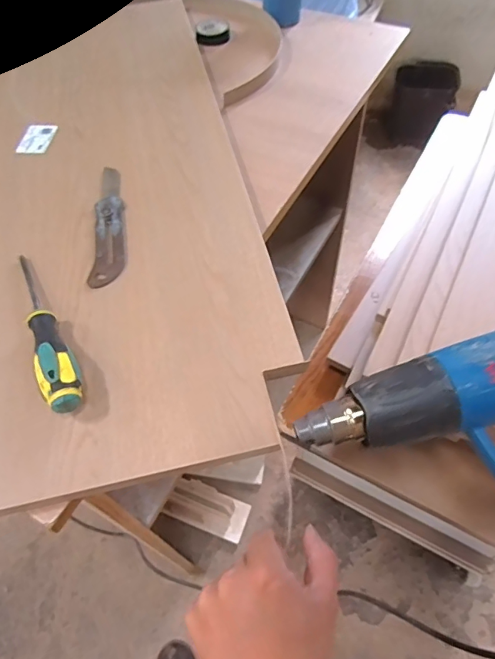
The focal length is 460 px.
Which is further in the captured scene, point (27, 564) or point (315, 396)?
point (27, 564)

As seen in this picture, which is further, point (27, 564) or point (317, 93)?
point (27, 564)

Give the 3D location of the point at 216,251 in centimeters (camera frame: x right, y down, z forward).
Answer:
(-3.3, -8.5, 49.6)

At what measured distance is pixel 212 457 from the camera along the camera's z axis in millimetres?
376

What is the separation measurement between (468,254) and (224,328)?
0.351 metres

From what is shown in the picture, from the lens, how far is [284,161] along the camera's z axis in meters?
0.601

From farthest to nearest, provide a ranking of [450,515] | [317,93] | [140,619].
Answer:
[140,619], [317,93], [450,515]

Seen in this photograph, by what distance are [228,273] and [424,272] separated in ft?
0.927

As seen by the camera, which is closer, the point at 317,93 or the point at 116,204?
the point at 116,204

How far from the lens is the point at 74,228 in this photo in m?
0.517

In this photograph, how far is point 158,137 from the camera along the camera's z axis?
1.958 feet

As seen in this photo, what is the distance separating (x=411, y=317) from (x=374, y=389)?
22.9 cm

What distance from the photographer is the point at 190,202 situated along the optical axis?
1.755 feet

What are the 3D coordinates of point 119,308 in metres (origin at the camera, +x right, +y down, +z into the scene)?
(-0.128, -0.021, 0.459)

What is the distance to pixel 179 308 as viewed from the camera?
1.490ft

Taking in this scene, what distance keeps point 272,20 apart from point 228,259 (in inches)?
20.09

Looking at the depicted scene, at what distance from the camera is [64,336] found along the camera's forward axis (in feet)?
1.460

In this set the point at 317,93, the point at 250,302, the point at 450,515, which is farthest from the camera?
the point at 317,93

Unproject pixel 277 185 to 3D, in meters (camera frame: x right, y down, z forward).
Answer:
(0.037, -0.179, 0.574)

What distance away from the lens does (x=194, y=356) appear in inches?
16.68

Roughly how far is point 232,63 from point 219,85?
6.0cm

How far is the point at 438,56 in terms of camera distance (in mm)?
1662

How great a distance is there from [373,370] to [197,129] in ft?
1.261
